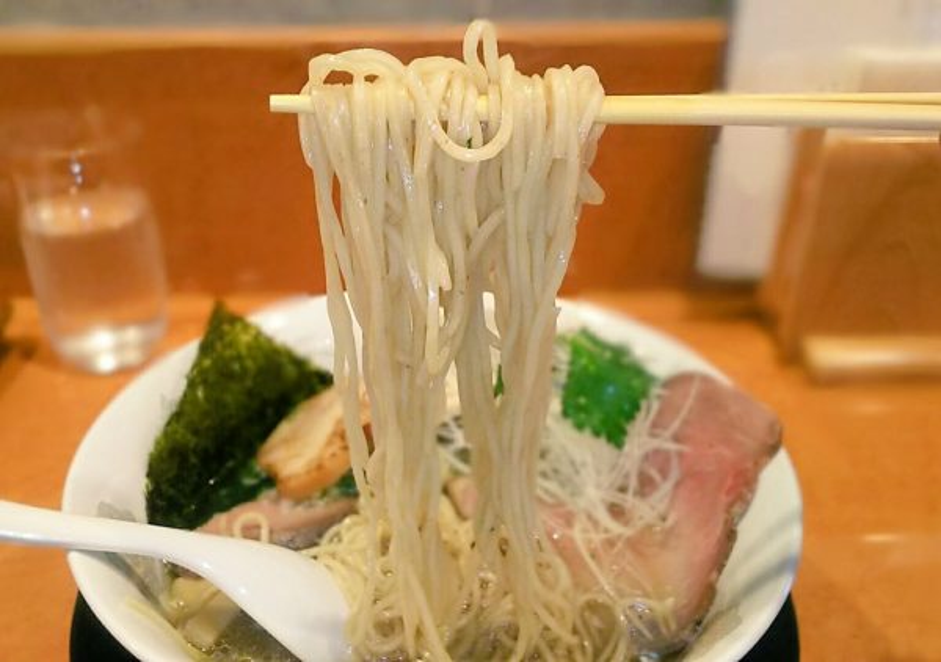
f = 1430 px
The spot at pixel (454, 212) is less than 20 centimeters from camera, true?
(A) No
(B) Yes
A
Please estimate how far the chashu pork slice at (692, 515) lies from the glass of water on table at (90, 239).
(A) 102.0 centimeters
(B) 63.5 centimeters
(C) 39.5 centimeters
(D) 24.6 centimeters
D
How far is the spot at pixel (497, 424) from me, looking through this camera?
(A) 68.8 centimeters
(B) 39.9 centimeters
B
